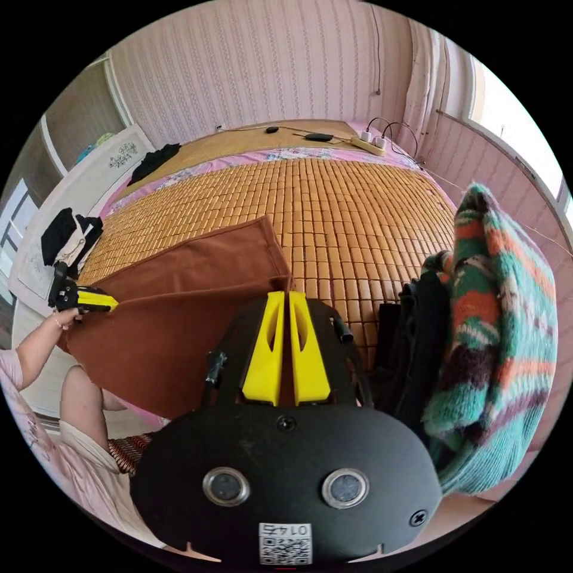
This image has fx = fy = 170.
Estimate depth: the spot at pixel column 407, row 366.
6.3in from the camera.

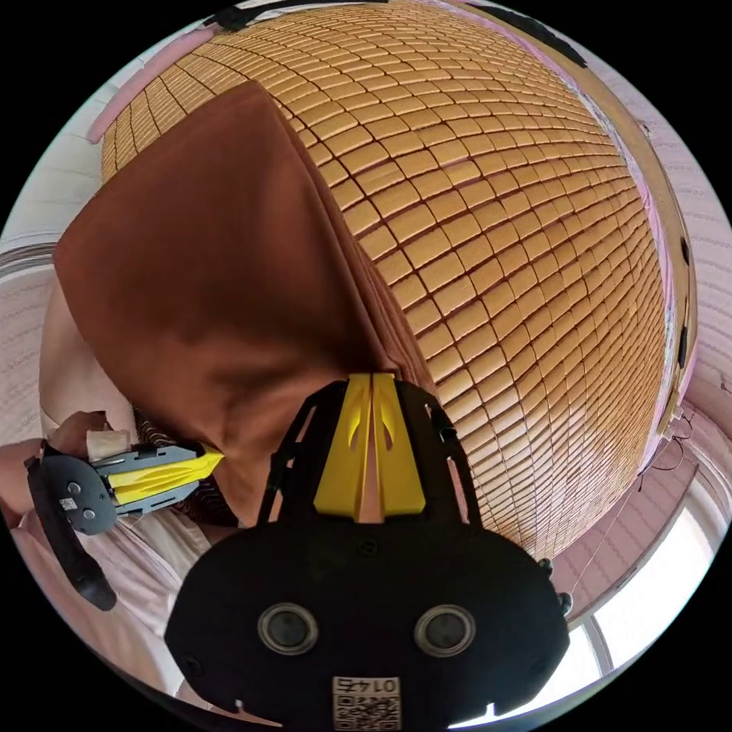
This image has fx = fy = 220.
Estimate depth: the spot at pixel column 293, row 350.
6.4in from the camera.

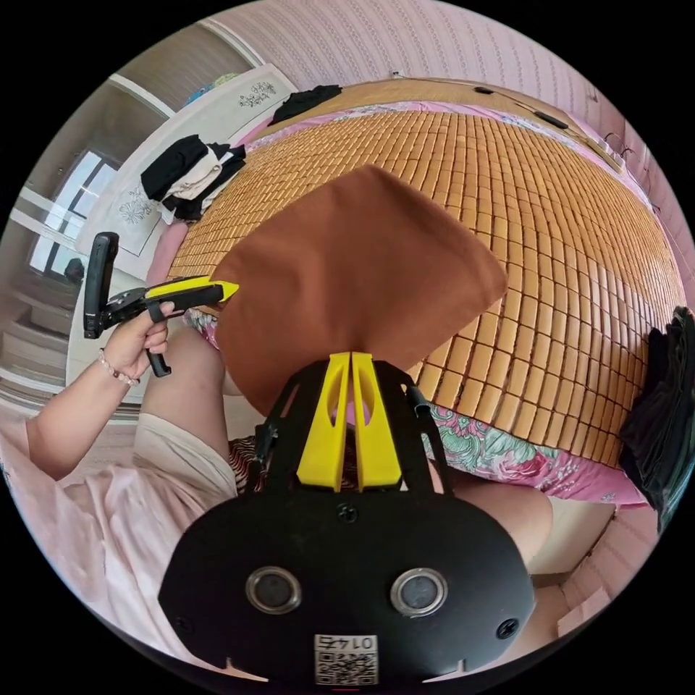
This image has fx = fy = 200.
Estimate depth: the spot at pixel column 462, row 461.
8.7in from the camera.

